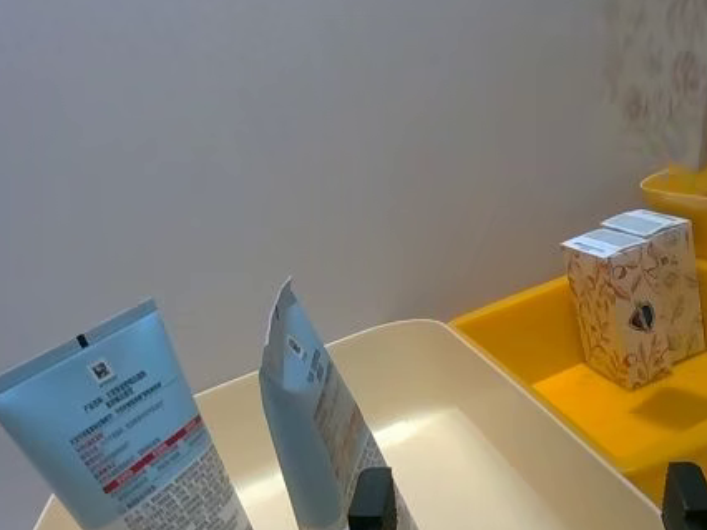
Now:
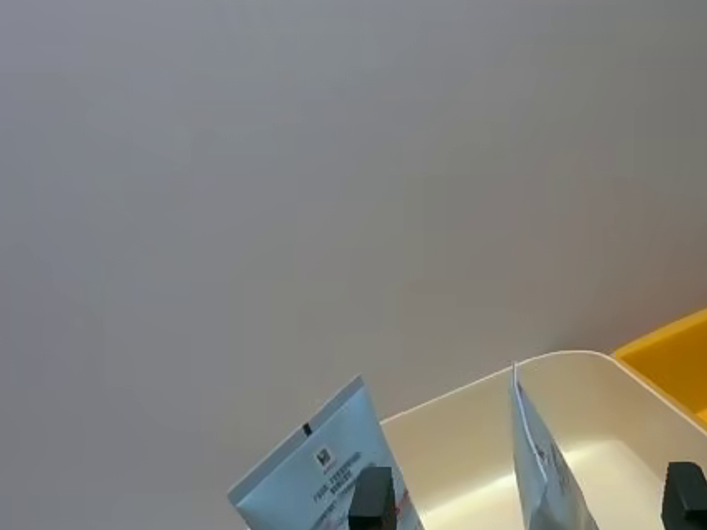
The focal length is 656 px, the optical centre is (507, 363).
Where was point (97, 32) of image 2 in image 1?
out of view
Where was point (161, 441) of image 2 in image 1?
out of view
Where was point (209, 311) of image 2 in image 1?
[27, 263]
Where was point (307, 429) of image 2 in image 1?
[83, 341]
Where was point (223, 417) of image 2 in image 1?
hidden
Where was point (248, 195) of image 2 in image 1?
[70, 145]
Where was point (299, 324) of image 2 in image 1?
[127, 282]
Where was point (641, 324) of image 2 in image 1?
[481, 299]
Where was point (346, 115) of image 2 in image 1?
[176, 73]
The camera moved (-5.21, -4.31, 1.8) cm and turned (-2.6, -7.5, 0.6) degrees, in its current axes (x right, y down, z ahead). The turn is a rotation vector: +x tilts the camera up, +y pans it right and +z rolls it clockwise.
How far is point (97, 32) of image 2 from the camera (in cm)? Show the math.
Match in image 1: out of view, so can't triangulate
Depth ≈ 33.3 cm
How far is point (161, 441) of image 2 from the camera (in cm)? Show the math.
Match in image 1: out of view, so can't triangulate
Depth ≈ 41.9 cm
